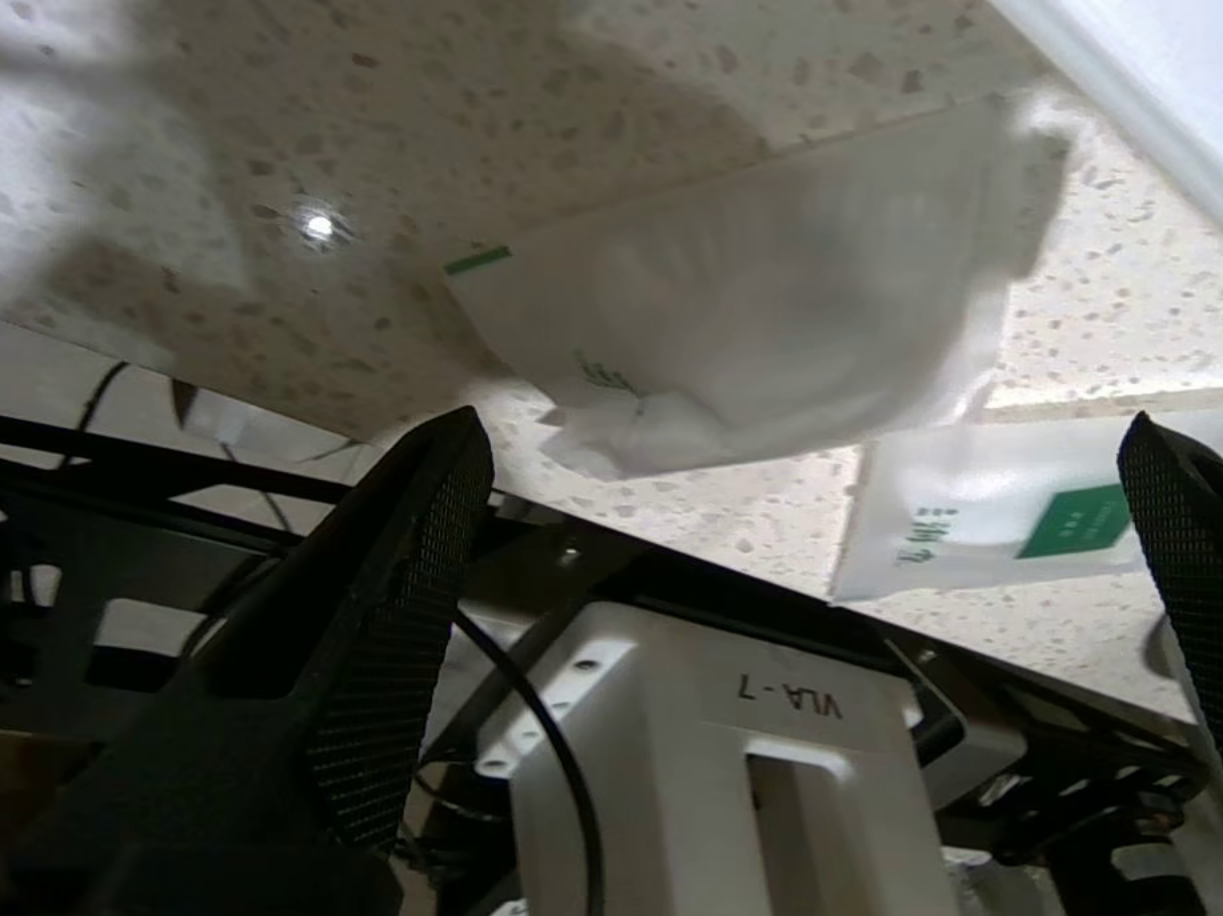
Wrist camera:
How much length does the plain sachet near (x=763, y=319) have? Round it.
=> I'd guess 10 cm.
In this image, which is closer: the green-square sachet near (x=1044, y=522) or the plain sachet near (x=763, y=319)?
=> The plain sachet is closer to the camera.
